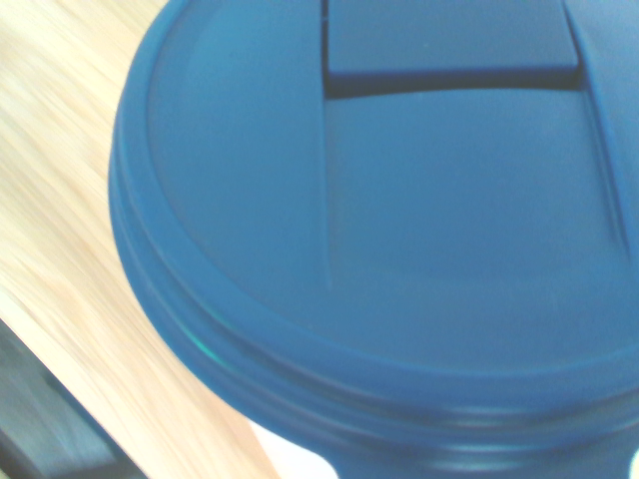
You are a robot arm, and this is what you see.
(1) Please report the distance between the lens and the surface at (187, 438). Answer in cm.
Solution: ~40.5 centimeters
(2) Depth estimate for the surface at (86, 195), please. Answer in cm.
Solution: ~44.7 centimeters
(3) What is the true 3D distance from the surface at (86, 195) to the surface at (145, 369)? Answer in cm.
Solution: ~13.6 centimeters
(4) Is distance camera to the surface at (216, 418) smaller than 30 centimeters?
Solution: no
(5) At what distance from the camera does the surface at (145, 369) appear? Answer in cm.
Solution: ~41.6 centimeters
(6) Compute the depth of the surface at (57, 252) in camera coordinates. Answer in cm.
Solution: ~43.8 centimeters
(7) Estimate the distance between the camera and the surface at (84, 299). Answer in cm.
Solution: ~42.9 centimeters
